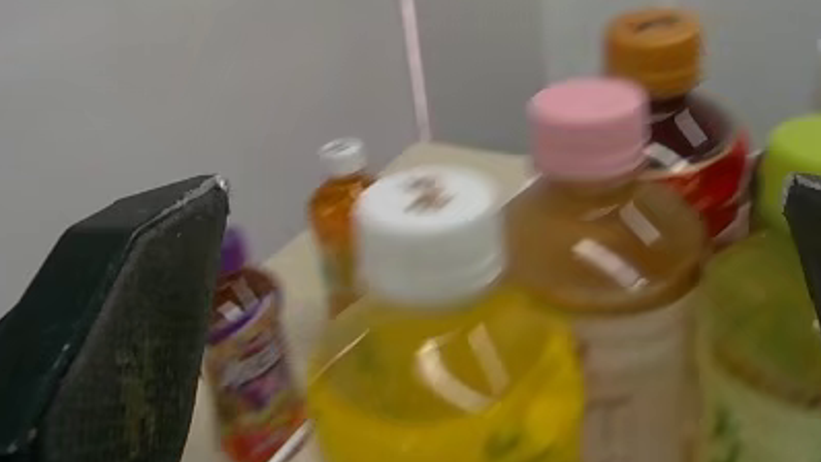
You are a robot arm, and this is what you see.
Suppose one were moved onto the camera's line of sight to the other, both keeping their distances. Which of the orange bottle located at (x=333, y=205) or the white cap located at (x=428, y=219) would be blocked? the orange bottle
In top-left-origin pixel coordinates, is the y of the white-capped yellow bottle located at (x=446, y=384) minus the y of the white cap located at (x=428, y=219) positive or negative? positive
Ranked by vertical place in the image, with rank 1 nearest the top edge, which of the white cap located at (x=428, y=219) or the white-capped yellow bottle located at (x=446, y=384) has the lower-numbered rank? the white cap
